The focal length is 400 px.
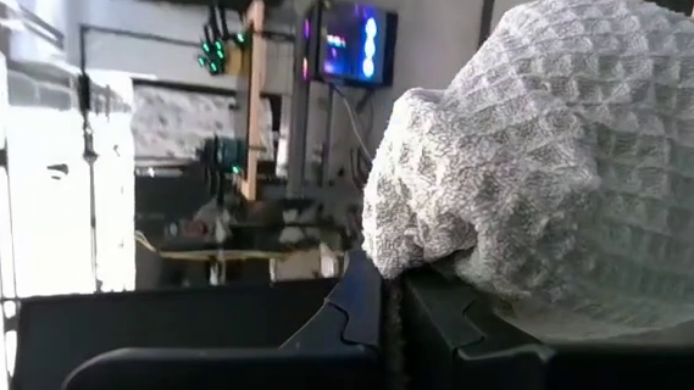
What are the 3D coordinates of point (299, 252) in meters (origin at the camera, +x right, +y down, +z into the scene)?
(-0.458, 0.559, 3.797)

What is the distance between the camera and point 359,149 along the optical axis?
129.81 inches

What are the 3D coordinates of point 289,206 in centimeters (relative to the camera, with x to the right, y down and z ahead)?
(-52.1, 10.7, 360.0)

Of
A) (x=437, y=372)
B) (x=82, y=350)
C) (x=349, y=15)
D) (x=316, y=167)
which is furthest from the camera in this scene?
(x=316, y=167)

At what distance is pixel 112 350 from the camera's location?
138.6 centimetres

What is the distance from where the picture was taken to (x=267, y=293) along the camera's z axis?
5.716ft

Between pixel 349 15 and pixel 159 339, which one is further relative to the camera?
pixel 349 15

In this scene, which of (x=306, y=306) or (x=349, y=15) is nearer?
(x=306, y=306)

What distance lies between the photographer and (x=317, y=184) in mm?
3535

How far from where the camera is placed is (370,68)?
104.94 inches

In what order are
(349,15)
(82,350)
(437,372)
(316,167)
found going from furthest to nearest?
(316,167), (349,15), (82,350), (437,372)

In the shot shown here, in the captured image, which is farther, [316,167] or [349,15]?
[316,167]

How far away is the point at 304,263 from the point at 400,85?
6.536ft

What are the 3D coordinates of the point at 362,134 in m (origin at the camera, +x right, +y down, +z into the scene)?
(0.129, -0.489, 3.226)

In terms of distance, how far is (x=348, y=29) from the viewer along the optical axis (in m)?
2.573

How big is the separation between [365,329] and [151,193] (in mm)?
3752

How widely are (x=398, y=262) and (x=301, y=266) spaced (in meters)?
3.833

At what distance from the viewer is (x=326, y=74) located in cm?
259.5

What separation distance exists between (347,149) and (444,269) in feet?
11.053

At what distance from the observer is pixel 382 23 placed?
8.595ft

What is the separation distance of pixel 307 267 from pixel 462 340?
3886 mm

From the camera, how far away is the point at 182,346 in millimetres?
1485

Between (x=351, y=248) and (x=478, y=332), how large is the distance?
11.214ft
